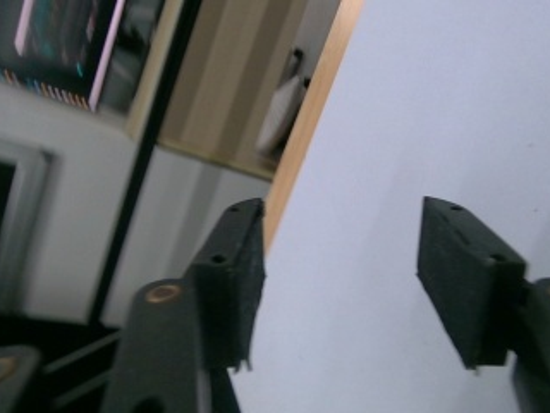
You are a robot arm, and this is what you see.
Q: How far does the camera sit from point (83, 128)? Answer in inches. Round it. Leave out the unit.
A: 50
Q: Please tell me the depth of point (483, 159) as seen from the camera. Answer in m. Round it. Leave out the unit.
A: 0.16
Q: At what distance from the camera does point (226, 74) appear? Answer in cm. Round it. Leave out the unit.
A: 133
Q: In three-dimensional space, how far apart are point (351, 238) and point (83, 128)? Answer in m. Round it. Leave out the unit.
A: 1.25
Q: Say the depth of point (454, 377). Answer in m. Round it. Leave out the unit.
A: 0.15
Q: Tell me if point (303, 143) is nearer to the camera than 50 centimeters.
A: Yes.
